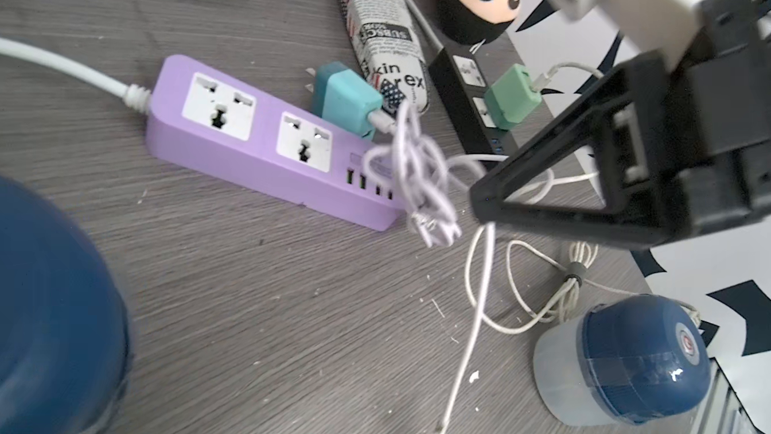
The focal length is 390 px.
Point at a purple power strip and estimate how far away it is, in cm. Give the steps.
Position in the image: (229, 138)
Edges: (264, 193), (293, 105)
Span in the image = sqrt((293 - 264)**2 + (193 - 105)**2) = 93 px
Physical span ~ 5.6 cm
Depth = focal length * physical span / span in the image = 390 * 5.6 / 93 = 23.5 cm
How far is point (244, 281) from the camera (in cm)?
22.3
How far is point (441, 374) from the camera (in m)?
0.283
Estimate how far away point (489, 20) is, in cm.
44.8
